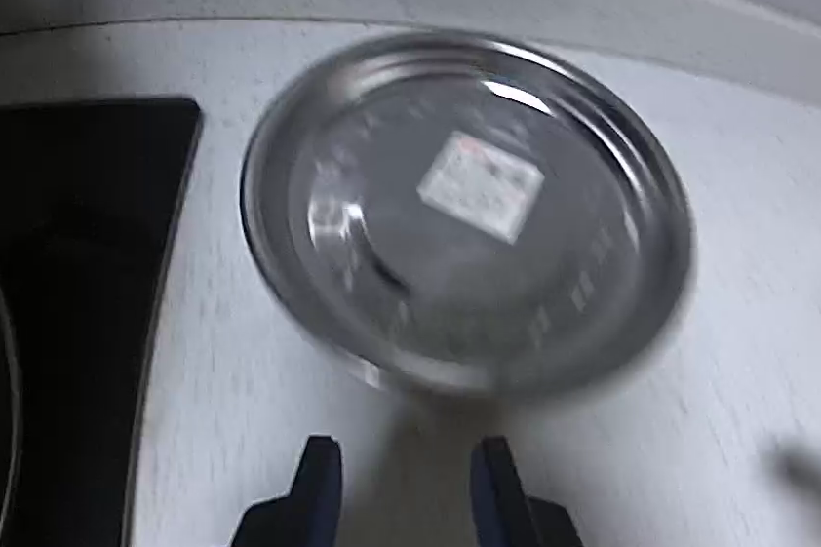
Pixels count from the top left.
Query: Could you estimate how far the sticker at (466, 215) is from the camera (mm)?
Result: 227mm
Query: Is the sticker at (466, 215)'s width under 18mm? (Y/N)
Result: N
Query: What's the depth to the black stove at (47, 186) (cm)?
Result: 21.1cm
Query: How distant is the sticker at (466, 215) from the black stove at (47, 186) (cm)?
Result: 17.1cm
